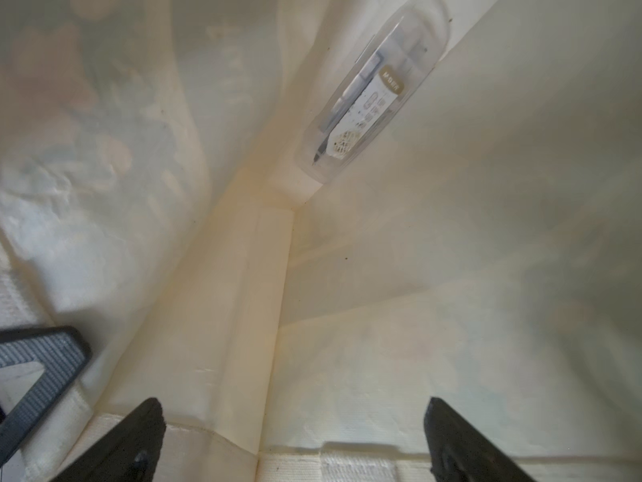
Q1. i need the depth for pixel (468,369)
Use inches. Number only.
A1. 5.7

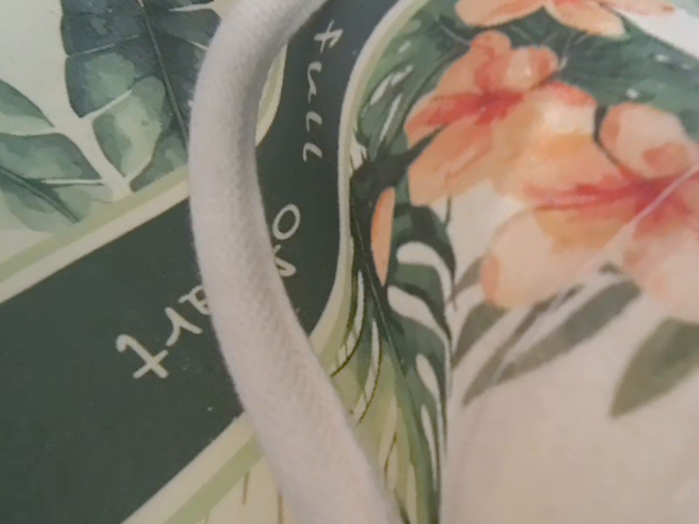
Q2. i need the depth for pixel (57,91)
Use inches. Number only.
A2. 10.7

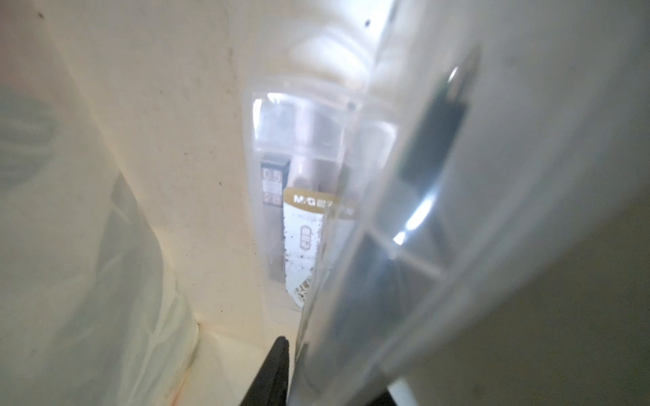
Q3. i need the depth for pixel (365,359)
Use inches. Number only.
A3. 5.2

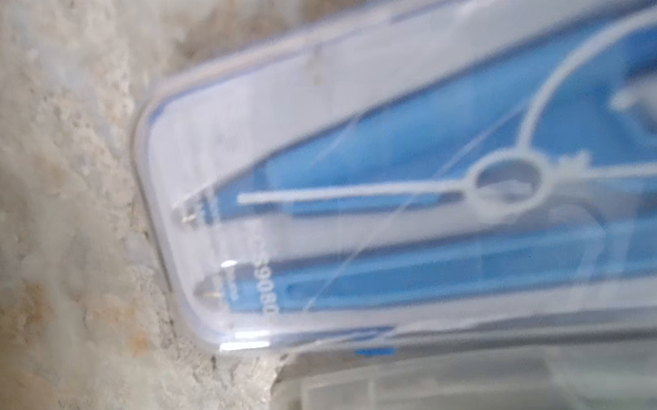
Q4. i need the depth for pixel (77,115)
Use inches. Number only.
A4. 3.6

